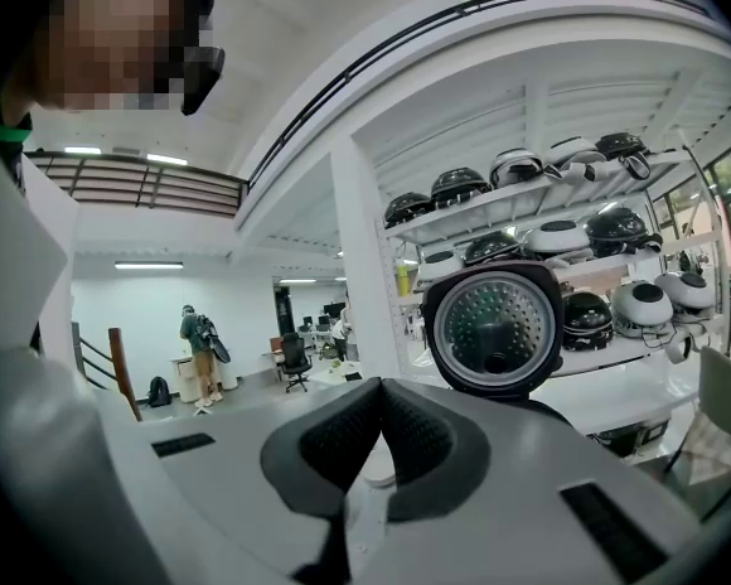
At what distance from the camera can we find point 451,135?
4.670 feet

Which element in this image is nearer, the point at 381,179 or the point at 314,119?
the point at 314,119

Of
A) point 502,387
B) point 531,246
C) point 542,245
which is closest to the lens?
point 502,387

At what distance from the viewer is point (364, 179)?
47.33 inches

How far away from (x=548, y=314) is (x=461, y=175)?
84.8cm

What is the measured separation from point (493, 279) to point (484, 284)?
0.062 ft

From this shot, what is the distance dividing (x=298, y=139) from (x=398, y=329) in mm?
1818

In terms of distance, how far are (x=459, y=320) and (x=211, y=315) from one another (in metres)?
4.376

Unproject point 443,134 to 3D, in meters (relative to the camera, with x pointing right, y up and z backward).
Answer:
(0.715, 1.513, -1.408)

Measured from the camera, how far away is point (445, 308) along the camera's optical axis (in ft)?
1.178

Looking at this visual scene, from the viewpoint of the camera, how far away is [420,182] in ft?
7.366

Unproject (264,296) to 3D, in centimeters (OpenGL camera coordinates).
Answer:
(-235.9, -11.1, -420.9)

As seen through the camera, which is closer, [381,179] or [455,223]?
[455,223]

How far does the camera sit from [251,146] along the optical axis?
3.279 meters

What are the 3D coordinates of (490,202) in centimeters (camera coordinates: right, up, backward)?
(61.3, 44.6, -77.3)

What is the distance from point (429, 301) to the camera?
0.366 metres

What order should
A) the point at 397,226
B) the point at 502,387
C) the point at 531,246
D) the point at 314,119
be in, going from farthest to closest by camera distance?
1. the point at 314,119
2. the point at 397,226
3. the point at 531,246
4. the point at 502,387

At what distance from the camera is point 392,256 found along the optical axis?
1.162 metres

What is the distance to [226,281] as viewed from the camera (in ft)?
11.734

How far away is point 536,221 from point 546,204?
17.5 centimetres

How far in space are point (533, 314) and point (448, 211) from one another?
77.5 centimetres

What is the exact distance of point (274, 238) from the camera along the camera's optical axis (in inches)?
128.35

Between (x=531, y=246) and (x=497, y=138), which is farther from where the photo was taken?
(x=497, y=138)
